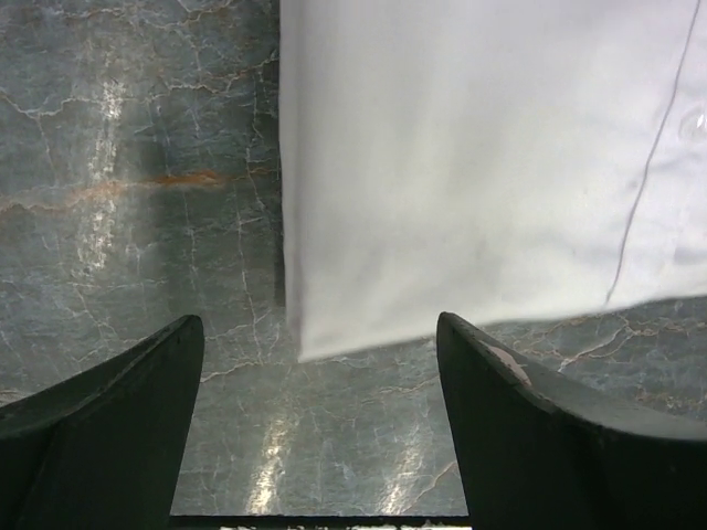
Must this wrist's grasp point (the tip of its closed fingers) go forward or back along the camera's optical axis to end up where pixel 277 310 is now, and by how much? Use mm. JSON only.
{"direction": "forward", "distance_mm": 51}

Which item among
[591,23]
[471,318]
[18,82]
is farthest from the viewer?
[471,318]

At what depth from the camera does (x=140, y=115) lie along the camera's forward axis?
159 millimetres

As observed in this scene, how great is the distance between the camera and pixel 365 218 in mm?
185

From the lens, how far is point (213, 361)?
7.89 inches

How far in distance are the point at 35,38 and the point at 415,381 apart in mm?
204

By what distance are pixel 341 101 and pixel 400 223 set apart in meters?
0.05

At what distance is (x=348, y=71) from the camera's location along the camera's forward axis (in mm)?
165

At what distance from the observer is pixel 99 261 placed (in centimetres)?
17.2

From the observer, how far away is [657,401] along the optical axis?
29.1cm

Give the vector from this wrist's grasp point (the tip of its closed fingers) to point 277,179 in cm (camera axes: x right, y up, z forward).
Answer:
(-1.7, 5.2, 3.2)

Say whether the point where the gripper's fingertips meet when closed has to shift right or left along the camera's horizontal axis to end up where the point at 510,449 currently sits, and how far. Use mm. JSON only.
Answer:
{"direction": "right", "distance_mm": 41}

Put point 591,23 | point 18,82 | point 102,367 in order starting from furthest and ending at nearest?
point 591,23 > point 18,82 > point 102,367

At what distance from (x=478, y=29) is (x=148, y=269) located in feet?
0.49

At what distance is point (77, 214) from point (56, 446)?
0.12 meters

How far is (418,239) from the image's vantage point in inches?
7.64

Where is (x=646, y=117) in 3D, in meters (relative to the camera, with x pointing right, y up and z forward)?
(0.116, 0.058, 0.195)

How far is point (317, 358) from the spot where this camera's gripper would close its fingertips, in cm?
7.0

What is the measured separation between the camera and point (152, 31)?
151 millimetres

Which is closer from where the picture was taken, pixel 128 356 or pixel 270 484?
pixel 128 356

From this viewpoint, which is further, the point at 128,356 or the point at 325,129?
the point at 325,129

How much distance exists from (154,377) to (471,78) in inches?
5.66

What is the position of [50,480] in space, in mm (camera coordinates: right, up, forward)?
(-42, -30, 63)

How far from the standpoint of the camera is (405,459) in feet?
0.83

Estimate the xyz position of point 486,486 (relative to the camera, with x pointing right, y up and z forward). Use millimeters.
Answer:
(29, -48, 106)

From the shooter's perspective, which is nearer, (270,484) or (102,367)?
(102,367)

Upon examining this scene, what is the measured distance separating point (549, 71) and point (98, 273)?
18.3 cm
